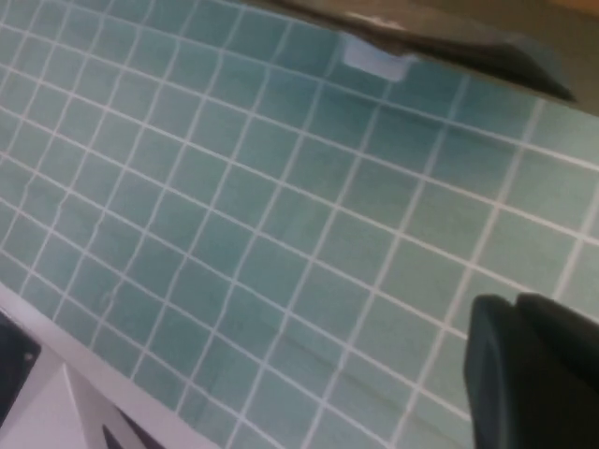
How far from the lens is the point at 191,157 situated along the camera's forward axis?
0.449m

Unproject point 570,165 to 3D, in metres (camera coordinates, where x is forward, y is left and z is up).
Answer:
(0.332, -0.162, 0.038)

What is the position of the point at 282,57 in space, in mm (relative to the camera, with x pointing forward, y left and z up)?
(431, 7, 132)

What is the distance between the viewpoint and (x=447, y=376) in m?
0.336

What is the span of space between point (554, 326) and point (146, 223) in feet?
1.288

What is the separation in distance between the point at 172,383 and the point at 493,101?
0.961 ft

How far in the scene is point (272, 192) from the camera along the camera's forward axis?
411mm

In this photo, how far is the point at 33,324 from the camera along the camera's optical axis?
0.480 meters

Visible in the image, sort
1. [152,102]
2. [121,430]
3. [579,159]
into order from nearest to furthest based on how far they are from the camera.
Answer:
1. [579,159]
2. [121,430]
3. [152,102]

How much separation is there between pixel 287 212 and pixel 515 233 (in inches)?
5.94

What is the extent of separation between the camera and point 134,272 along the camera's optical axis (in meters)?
0.449

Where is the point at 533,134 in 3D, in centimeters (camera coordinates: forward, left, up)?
(34.4, -14.5, 5.8)

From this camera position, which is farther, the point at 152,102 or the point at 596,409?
the point at 152,102

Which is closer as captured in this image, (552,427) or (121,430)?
(552,427)

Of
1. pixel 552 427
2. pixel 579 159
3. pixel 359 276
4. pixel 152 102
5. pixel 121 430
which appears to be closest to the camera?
pixel 552 427

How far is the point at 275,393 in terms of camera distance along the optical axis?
1.242 feet

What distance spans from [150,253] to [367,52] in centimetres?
22.3

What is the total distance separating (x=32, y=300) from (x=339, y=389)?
284 millimetres

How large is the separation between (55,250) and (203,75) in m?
0.196

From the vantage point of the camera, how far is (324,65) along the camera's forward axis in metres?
0.414

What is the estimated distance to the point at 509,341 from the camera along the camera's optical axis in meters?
0.092

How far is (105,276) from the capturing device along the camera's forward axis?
1.511ft

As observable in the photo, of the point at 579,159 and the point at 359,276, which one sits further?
the point at 359,276
